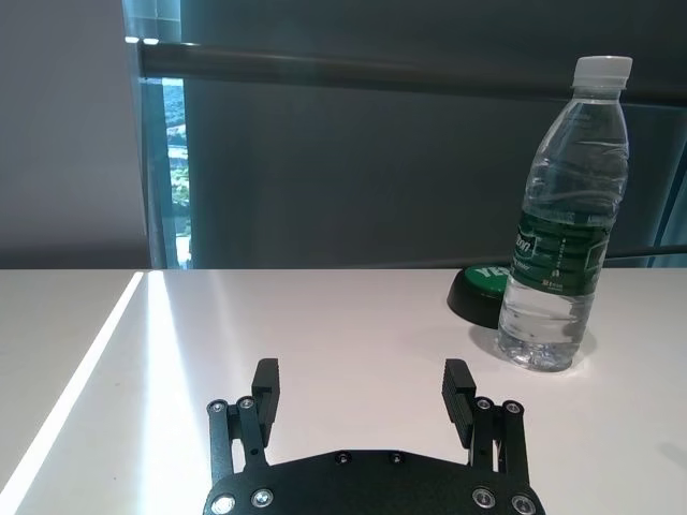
The camera is separated from the bottle at pixel [578, 174] by 270 mm.
In reality, the bottle at pixel [578, 174] is 60 mm wide.
The estimate for the length of the bottle at pixel [578, 174] is 218 mm.
